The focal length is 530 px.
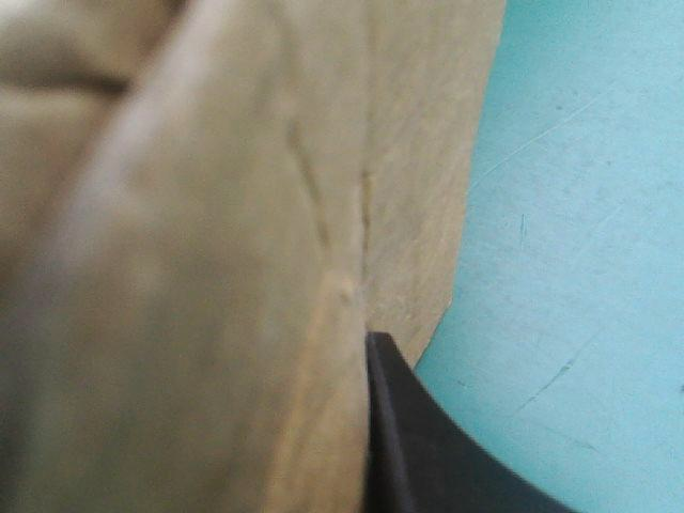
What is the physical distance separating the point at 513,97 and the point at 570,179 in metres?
0.041

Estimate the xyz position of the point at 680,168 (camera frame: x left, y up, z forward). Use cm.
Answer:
(-12.2, 2.3, 19.1)

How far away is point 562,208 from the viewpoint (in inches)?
7.75

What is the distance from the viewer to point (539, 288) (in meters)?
0.189

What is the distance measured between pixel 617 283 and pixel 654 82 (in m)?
0.081

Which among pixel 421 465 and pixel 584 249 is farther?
pixel 584 249

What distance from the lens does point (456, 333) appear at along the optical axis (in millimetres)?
192

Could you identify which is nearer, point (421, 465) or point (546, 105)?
point (421, 465)

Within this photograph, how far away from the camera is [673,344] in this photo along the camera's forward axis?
0.578 ft

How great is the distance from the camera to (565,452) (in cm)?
17.2

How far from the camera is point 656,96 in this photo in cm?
20.2

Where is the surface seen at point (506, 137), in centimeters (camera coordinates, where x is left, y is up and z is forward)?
(-6.6, 3.8, 21.1)

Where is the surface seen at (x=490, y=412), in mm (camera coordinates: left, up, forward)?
(-50, -61, 180)

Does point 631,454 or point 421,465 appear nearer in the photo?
point 421,465

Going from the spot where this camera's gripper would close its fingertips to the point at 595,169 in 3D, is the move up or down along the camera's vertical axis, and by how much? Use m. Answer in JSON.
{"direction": "up", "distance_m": 0.056}

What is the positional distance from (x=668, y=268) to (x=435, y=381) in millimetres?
89

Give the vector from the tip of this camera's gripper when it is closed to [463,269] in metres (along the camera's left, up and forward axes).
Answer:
(-0.045, 0.018, 0.076)

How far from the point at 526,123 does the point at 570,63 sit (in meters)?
0.031

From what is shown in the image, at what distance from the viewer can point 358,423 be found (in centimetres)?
8.6

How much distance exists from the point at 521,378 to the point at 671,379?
0.047 metres

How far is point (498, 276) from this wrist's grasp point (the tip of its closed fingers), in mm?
91

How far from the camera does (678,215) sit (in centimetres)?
18.7

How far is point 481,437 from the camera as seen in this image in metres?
0.182

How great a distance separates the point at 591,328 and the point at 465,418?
0.175 feet

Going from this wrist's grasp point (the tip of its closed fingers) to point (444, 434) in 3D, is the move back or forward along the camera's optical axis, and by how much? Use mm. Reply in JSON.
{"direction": "back", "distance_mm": 44}
